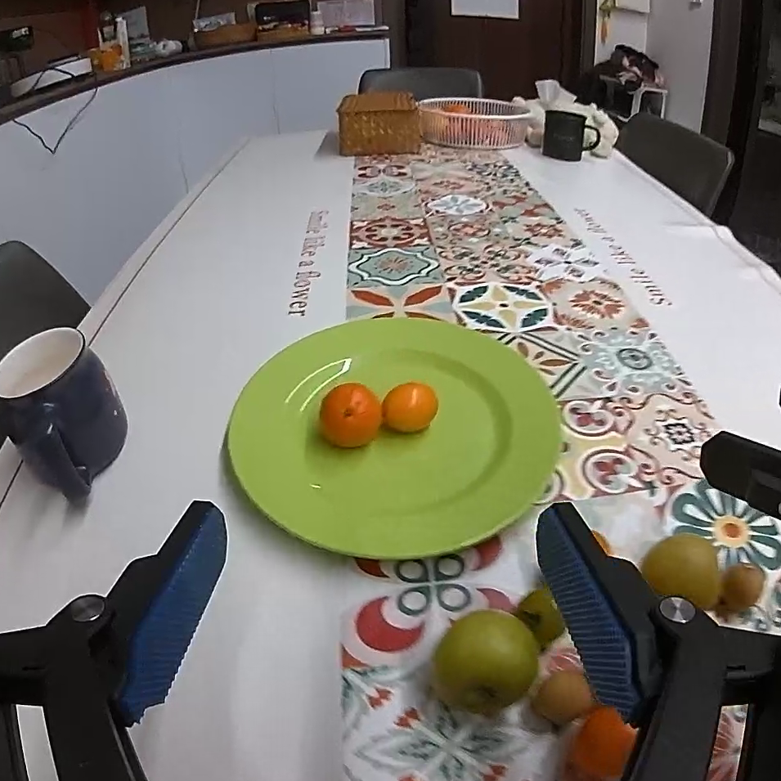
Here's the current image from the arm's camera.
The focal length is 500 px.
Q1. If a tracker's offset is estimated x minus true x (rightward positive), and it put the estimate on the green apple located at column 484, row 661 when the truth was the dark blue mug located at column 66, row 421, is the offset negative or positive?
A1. positive

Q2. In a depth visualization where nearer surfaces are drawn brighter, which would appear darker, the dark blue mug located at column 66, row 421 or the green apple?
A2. the dark blue mug

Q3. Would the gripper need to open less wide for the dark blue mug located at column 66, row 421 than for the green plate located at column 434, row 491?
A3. yes

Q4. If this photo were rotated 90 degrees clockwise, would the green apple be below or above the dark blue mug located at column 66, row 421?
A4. below

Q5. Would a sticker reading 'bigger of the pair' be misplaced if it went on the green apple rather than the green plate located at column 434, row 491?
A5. yes

